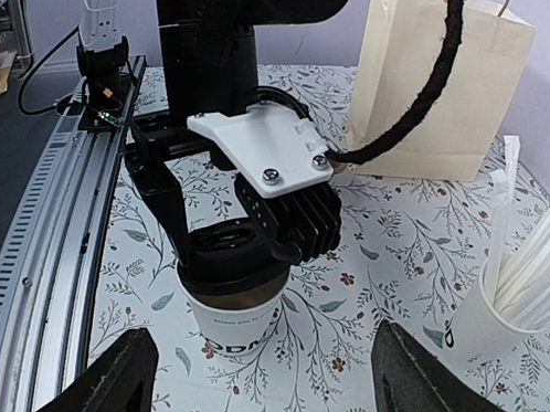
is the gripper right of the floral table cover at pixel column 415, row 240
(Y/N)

N

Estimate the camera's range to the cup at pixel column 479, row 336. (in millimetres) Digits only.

265

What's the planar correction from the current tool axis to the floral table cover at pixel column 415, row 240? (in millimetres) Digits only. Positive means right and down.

[204, 202]

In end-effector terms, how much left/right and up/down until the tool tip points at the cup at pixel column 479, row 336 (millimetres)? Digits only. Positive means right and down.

[195, 170]

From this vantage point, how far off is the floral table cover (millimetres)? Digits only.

446

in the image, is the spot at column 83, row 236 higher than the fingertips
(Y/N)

Y

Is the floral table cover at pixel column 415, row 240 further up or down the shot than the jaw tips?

up

